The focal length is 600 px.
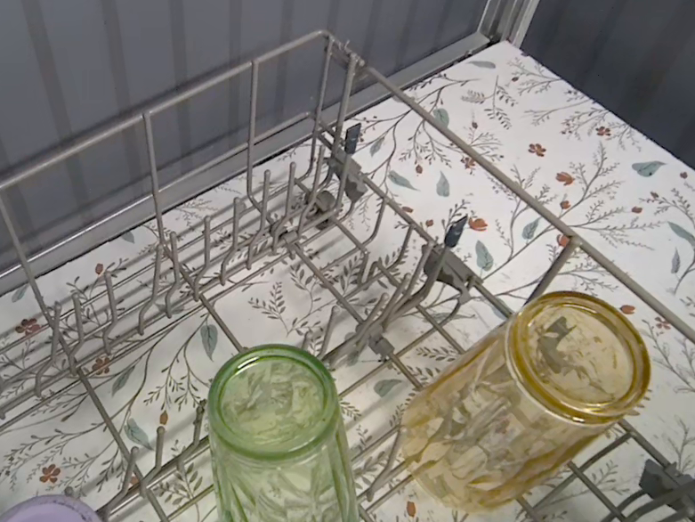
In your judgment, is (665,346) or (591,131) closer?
(665,346)

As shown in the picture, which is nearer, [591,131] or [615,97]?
[591,131]

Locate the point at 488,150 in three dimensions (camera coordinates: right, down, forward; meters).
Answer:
(0.126, -0.097, 0.654)

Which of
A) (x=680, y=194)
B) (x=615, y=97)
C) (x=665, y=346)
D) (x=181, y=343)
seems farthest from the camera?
(x=615, y=97)

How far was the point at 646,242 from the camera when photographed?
0.608 m

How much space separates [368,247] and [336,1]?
22.2cm

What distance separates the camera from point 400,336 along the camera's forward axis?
0.511 metres

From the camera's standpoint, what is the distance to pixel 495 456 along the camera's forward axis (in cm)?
33.0

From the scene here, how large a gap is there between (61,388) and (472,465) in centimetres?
29.5

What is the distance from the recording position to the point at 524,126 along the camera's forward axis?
2.238 ft

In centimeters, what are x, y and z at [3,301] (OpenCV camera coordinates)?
(-29.5, 3.1, 46.0)

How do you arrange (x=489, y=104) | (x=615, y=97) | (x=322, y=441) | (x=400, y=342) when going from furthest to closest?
1. (x=615, y=97)
2. (x=489, y=104)
3. (x=400, y=342)
4. (x=322, y=441)

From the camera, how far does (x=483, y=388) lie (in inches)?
12.57

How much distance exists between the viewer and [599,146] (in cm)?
67.8

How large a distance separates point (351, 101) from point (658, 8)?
29.1 cm

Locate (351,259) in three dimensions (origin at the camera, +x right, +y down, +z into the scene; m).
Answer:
(-0.003, 0.001, 0.546)

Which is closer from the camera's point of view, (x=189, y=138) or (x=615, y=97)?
(x=189, y=138)

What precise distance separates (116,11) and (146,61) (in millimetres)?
51

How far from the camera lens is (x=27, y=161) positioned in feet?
1.489

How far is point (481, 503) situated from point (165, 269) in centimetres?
29.2

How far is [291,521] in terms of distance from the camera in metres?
0.274

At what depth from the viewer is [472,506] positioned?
0.385 metres

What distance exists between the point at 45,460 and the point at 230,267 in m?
0.217
